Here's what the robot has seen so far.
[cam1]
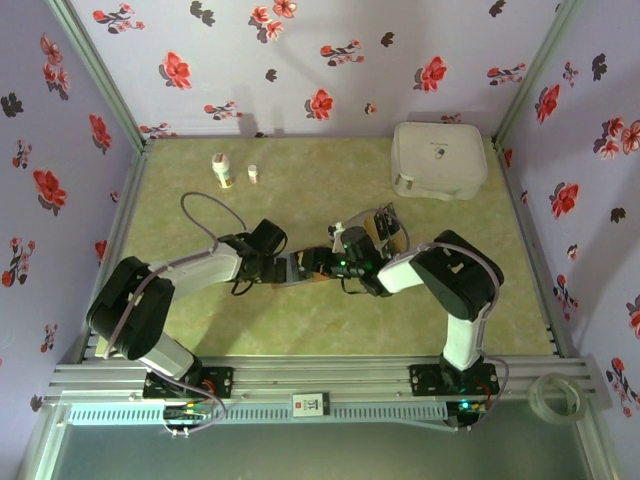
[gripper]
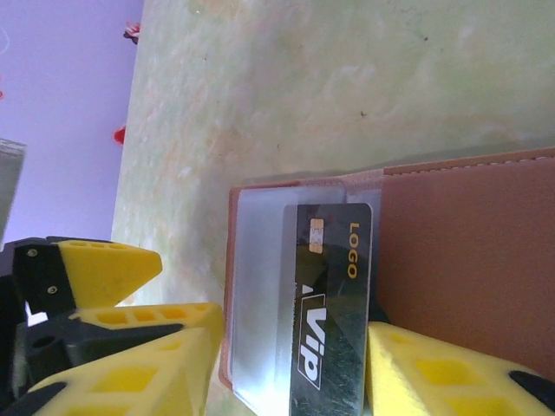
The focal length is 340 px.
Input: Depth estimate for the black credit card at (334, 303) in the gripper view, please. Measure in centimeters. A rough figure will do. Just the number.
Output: 9
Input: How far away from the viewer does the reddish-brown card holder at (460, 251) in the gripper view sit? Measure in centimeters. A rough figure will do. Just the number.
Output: 8
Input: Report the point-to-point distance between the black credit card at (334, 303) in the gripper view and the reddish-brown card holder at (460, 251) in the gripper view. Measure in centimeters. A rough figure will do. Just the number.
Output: 4
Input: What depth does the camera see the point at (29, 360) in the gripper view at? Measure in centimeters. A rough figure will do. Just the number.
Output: 10
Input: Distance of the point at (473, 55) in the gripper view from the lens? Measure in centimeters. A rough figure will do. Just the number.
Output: 9
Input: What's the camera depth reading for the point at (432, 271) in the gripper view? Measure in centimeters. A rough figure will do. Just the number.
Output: 9
